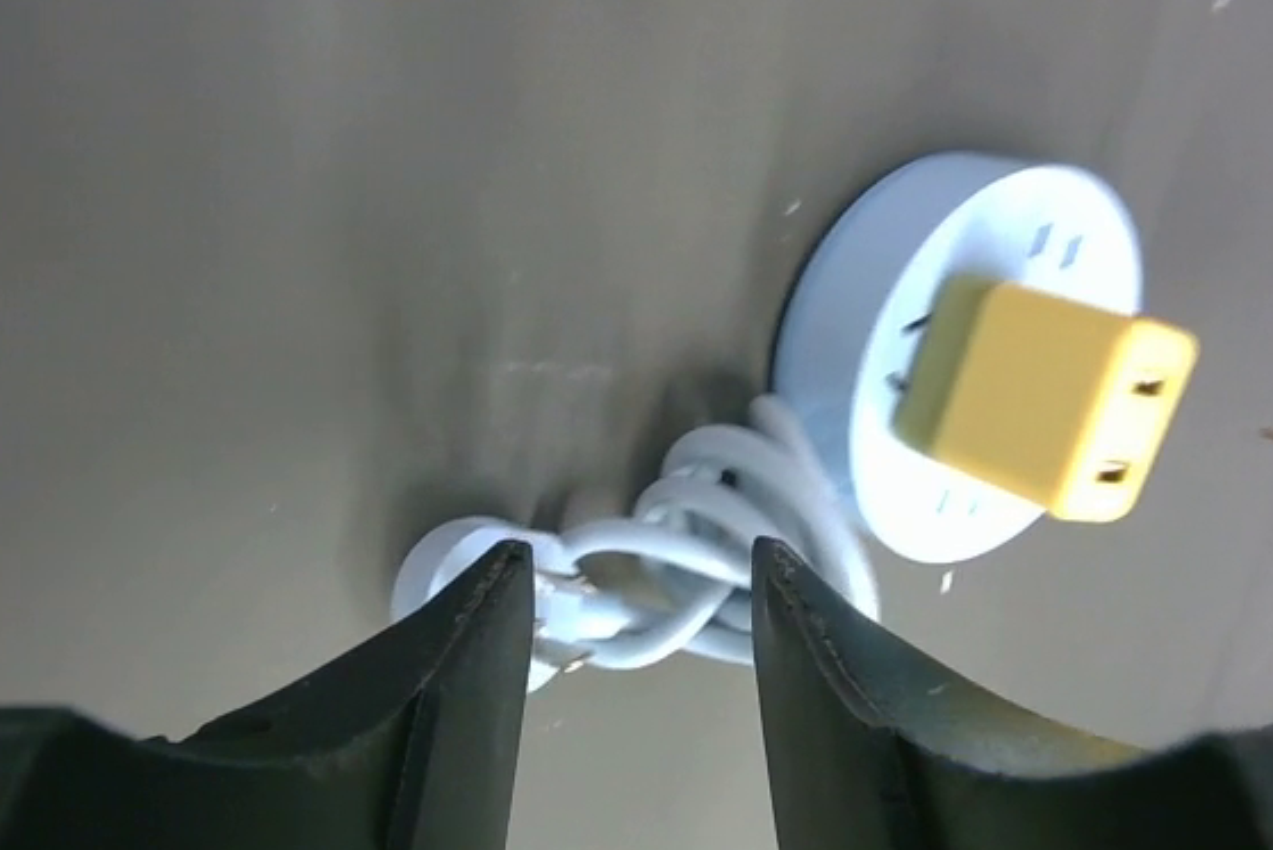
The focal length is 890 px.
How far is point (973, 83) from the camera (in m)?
0.216
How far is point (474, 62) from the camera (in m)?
0.158
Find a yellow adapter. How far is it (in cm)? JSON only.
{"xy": [1039, 393], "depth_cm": 17.3}
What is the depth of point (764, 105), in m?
0.190
